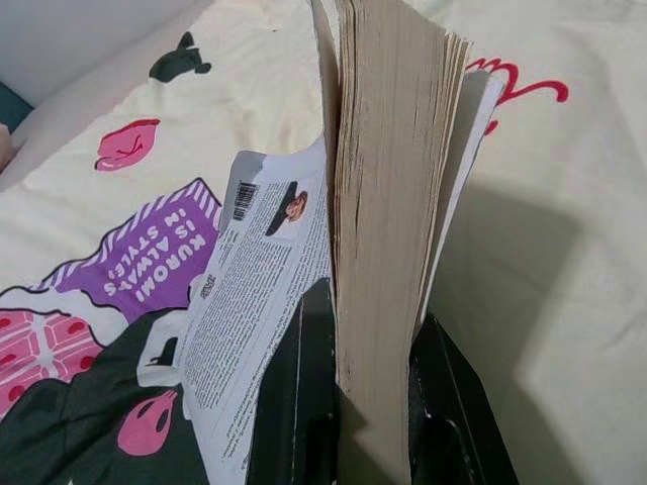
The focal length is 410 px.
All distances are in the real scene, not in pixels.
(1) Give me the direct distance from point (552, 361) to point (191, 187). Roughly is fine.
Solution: 26 cm
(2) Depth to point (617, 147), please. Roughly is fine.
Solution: 14 cm
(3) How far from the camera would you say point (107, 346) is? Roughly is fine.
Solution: 25 cm
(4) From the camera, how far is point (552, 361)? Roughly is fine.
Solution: 11 cm
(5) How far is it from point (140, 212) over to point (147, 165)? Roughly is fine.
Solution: 9 cm
